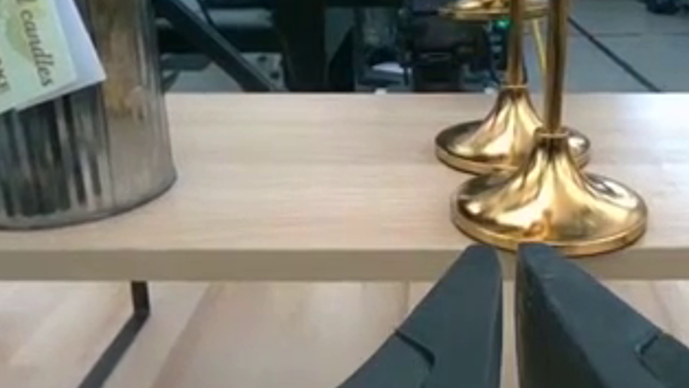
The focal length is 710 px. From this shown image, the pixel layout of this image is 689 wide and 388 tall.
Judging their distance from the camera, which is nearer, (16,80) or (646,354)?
(646,354)

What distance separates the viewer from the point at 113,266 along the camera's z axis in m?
0.240

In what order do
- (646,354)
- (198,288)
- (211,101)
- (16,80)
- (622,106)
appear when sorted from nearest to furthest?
(646,354) < (16,80) < (622,106) < (211,101) < (198,288)

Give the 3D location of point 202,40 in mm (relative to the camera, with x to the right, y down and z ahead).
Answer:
(-145, -162, 766)

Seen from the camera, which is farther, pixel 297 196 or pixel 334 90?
pixel 334 90

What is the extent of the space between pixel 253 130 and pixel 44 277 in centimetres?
13.1

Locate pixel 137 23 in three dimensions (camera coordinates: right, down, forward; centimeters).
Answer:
(-6.9, -5.8, 25.0)

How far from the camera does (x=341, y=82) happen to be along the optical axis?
1263mm

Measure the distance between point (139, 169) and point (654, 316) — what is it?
1.098 feet

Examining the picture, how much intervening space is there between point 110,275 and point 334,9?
1045 millimetres

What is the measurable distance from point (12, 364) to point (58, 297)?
7.9cm

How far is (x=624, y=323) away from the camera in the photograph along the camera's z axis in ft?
0.243

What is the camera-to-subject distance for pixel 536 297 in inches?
3.42

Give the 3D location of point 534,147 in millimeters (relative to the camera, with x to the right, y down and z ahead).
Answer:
(66, -16, 241)

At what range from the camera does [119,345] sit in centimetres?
45.2

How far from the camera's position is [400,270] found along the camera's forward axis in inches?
8.97

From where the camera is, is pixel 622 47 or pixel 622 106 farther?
pixel 622 47

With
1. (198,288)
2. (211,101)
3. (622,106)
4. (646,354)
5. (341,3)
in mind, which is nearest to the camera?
(646,354)

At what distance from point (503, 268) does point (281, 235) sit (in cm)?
7.3

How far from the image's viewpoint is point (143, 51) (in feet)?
0.834

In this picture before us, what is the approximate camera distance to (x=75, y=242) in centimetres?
24.3

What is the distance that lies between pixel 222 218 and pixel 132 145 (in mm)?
40

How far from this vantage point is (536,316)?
8.7cm
